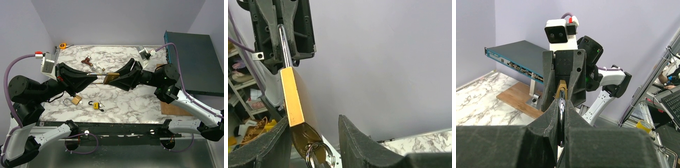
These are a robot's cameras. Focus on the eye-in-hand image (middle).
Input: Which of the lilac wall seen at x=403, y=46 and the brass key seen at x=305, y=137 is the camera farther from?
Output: lilac wall
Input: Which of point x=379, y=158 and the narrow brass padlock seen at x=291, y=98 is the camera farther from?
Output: narrow brass padlock seen at x=291, y=98
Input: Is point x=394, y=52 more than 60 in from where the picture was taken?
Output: no
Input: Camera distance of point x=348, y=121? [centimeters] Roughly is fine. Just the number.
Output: 13
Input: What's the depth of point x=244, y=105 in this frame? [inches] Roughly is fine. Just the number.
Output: 93
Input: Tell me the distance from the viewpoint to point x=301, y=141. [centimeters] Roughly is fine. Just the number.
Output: 12
